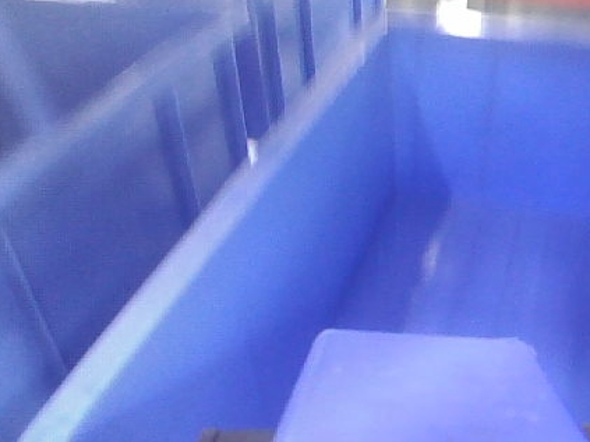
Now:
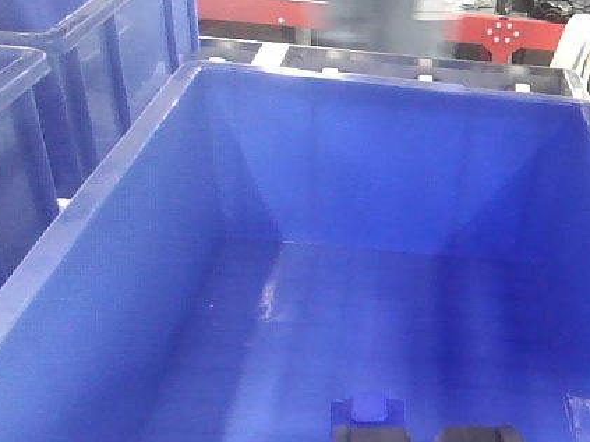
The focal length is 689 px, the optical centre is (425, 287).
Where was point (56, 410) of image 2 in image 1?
[242, 342]
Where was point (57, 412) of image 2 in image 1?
[243, 343]
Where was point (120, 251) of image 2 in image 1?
[304, 198]
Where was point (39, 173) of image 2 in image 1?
[236, 124]
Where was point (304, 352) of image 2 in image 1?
[467, 311]
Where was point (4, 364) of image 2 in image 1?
[201, 293]
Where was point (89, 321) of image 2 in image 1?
[274, 262]
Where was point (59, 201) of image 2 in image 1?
[251, 152]
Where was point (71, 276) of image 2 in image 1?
[261, 218]
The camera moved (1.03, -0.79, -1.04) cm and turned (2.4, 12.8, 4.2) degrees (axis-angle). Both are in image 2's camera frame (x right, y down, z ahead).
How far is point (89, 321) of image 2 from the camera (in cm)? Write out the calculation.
In image 1: (274, 262)
Lens distortion: small
With the camera's turn undone = (274, 262) rotated by (-2.4, -12.8, -4.2) degrees = (101, 308)
Shift in y = 308 - 321 = -13 px
Pixels from centre = 308 - 287 = 21 px
Depth = (focal length * move down - pixels from centre * move ahead) / shift = (689 * (-0.79) - 21 * (-1.04)) / (-13) = (-544.31 - (-21.84)) / (-13) = -522.47 / (-13) = 40.2 cm
